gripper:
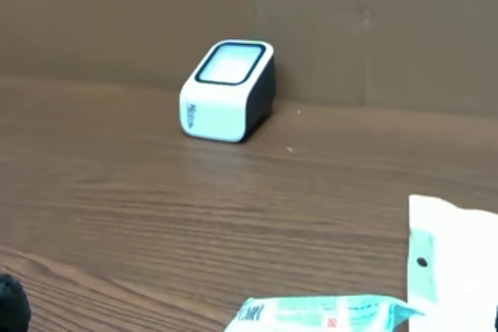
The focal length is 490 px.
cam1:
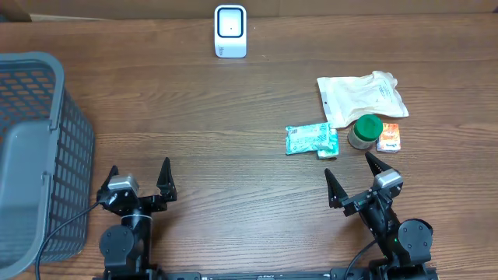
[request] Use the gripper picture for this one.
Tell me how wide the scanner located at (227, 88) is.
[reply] 11.8 cm
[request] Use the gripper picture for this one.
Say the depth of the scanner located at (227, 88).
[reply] It's roughly 56.4 cm from the lens.
